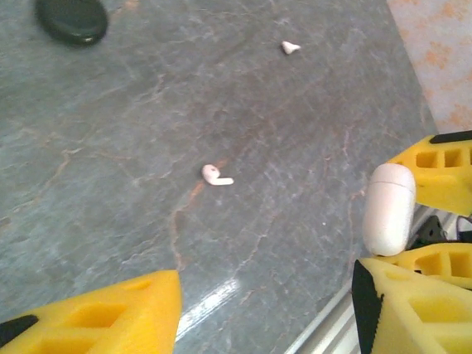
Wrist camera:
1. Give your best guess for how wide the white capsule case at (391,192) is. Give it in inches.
0.8
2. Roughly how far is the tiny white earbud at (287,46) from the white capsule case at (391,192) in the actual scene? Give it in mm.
305
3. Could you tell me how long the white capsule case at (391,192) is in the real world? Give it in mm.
43
